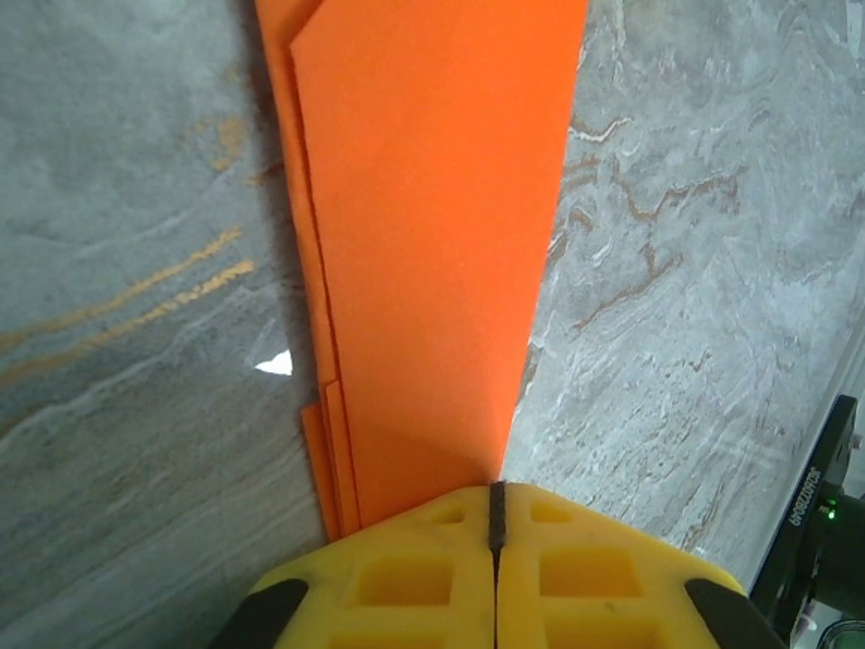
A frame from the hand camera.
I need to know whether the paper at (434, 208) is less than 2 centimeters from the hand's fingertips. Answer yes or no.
no
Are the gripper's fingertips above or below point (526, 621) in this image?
above
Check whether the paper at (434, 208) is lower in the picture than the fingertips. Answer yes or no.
no
